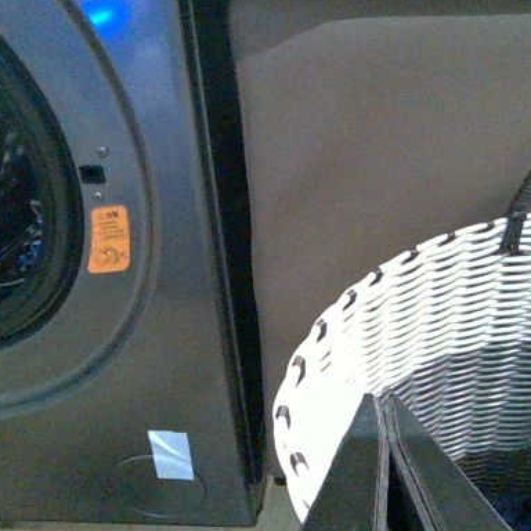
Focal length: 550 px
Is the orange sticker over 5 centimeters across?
no

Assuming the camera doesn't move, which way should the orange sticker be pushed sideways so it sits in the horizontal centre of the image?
right

